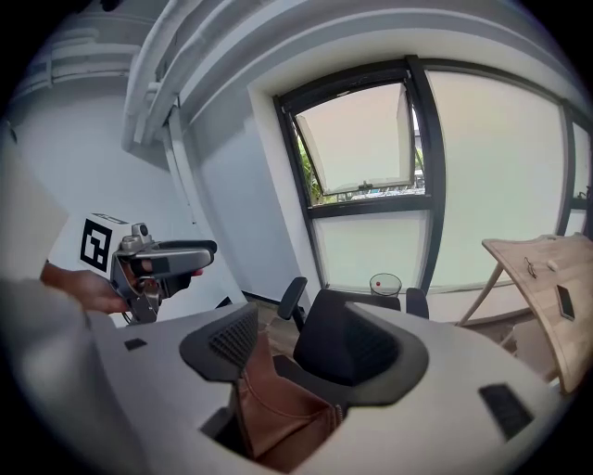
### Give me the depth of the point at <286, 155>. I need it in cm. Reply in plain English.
In camera coordinates, the point at <286, 155> has a depth of 91.5 cm.

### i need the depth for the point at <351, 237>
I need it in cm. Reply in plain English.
The range from the camera to the point at <351, 237> is 110.7 cm.

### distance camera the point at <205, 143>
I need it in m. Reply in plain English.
The point at <205, 143> is at a depth of 0.876 m.

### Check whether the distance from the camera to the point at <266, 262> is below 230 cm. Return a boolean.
true

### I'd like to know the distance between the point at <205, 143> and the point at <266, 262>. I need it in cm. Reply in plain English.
Measured point to point, the point at <205, 143> and the point at <266, 262> are 110.7 cm apart.

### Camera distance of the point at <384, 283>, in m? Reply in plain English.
From the lens, the point at <384, 283> is about 1.001 m away.

